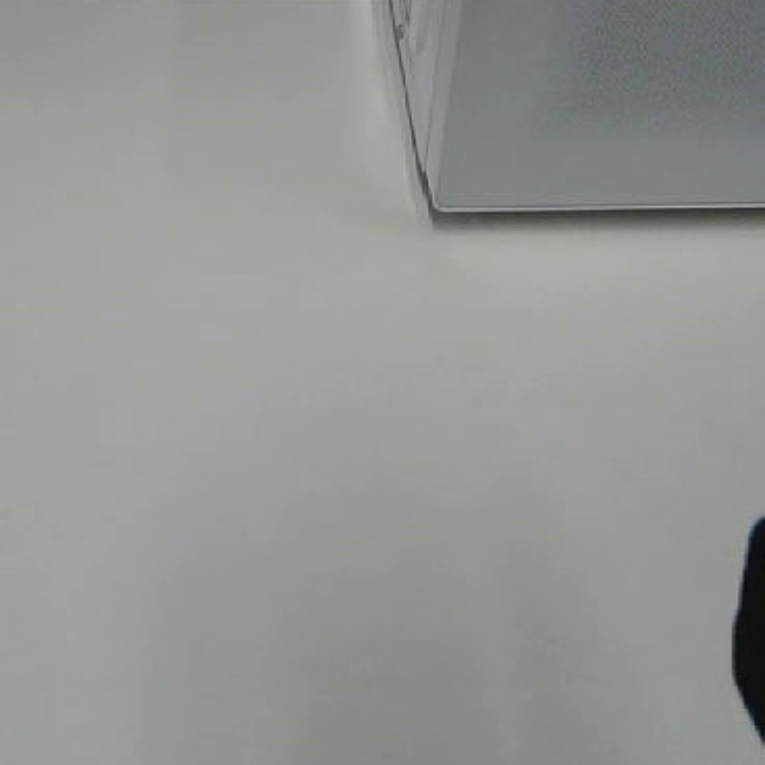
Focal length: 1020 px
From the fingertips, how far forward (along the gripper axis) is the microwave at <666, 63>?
About 36.1 centimetres, forward only.
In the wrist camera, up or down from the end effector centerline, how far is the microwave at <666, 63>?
Around 2.1 centimetres up, I think.
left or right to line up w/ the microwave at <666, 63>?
It's right for the microwave at <666, 63>.
